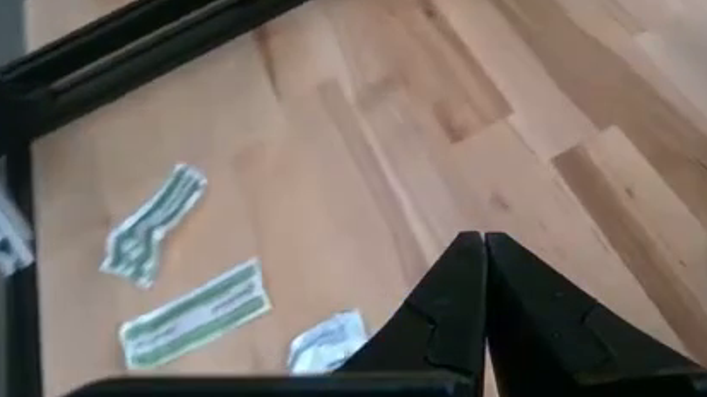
depth difference (the white square packet located at (x=327, y=343) farther than the spot at pixel (x=519, y=396)) (centimeters): 22
the spot at pixel (x=586, y=62) depth (centimeters): 32
sensor-to-spot at pixel (x=353, y=293) distance (centimeters): 31
the spot at pixel (x=457, y=298) z distance from camera (centimeters): 8
the spot at pixel (x=538, y=101) camera depth (centimeters): 32
Euclidean distance the spot at pixel (x=586, y=62) to the spot at pixel (x=538, y=101) (centimeters): 4
d(the spot at pixel (x=519, y=396), the white square packet located at (x=327, y=343)) (centimeters): 23
